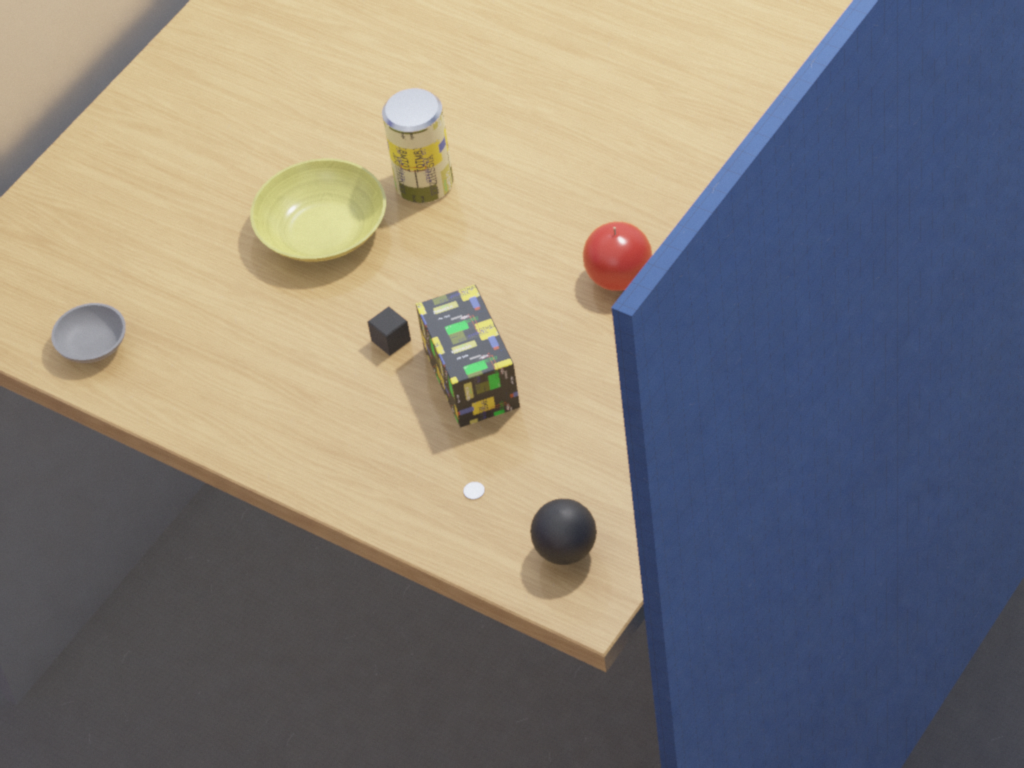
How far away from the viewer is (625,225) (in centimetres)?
326.6

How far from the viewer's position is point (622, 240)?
3.249 m

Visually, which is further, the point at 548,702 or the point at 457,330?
the point at 548,702

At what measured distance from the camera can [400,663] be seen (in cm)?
394.8

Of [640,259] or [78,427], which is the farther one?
[78,427]

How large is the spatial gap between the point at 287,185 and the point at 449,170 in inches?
7.22

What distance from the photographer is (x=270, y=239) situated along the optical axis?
336.8 cm

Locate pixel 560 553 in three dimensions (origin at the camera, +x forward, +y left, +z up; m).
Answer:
(3.025, -0.048, -0.168)

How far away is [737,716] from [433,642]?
88.0cm

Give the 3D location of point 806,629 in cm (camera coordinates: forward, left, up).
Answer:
(324.0, -31.3, -26.1)

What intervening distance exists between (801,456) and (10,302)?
3.034 ft

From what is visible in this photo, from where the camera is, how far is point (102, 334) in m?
3.321

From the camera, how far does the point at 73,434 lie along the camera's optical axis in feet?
12.596

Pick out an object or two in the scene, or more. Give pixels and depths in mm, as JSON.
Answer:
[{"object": "box", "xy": [468, 355], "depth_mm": 3160}, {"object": "coin", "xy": [474, 490], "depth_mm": 3136}]

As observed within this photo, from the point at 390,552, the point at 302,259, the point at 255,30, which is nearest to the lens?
the point at 390,552

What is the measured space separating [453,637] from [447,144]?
0.840 m

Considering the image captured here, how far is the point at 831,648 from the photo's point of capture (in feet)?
10.964

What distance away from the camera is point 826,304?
114.85 inches
